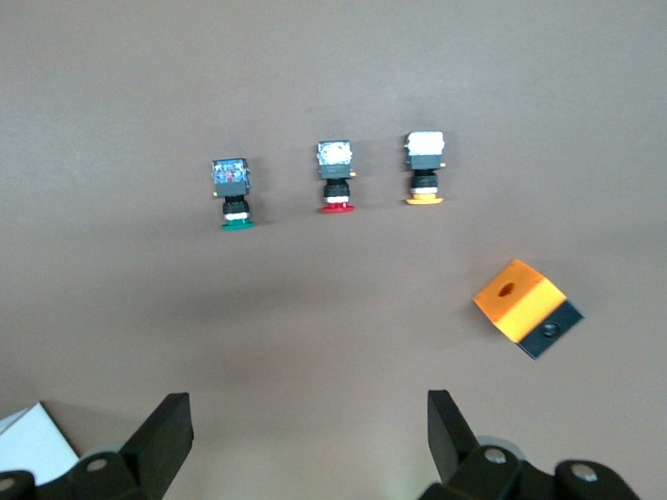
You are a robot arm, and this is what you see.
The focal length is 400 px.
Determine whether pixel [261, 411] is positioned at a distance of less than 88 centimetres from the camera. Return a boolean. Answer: True
